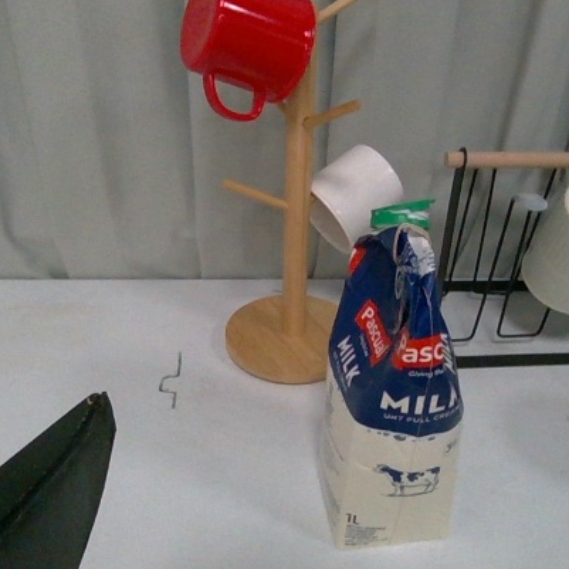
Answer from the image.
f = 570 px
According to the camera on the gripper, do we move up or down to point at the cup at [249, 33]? Up
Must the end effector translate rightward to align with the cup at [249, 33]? No
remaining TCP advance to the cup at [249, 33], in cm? ~30.6 centimeters
